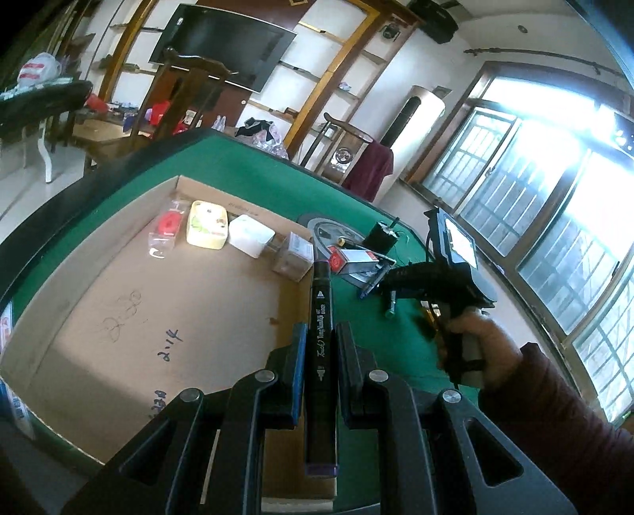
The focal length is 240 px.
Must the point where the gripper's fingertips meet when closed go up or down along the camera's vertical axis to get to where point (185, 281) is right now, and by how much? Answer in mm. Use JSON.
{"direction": "up", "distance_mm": 23}

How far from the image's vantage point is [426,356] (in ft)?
1.003

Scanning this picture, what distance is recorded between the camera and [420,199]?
1826mm

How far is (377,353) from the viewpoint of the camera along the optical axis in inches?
10.27

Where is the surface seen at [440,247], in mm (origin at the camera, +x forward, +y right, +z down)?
(258, 143, -25)

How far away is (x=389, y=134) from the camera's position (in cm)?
175.5

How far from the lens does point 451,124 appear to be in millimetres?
1668

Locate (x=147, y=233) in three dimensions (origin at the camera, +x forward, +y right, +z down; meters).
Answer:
(0.201, -0.172, -0.035)

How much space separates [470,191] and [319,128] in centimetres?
139.5

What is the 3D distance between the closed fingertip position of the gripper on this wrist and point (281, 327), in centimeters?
9.2

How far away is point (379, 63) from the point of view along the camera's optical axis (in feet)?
5.157

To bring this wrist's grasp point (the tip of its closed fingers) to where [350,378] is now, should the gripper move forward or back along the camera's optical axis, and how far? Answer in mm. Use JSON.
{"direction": "back", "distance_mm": 48}

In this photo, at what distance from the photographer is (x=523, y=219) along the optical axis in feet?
3.719

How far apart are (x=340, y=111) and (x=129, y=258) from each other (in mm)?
2274

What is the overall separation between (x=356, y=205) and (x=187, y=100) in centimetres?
76.9

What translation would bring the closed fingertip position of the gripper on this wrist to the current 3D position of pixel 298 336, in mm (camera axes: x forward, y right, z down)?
(-19, -8, -3)

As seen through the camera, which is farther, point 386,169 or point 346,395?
point 386,169

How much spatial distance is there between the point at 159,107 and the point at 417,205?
7.892ft

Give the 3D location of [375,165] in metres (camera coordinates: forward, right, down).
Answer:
(1.274, 0.330, -0.587)

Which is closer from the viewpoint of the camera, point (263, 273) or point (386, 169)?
point (263, 273)

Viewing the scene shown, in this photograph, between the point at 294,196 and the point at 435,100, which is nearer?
the point at 294,196

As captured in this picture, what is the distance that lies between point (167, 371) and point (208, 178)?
340mm

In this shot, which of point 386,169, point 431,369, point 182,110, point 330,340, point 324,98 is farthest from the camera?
point 324,98

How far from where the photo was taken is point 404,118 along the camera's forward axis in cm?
162.8

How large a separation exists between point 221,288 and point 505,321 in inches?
53.06

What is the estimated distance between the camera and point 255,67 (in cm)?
145.6

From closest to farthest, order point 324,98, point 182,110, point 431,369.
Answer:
1. point 431,369
2. point 182,110
3. point 324,98
